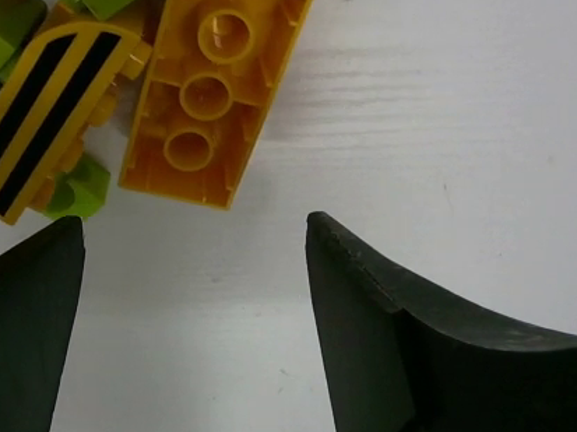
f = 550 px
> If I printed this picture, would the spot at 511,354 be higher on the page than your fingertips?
no
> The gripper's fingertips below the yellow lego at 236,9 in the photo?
yes
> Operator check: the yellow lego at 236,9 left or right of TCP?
right
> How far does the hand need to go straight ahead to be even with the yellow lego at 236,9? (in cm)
2.2 cm
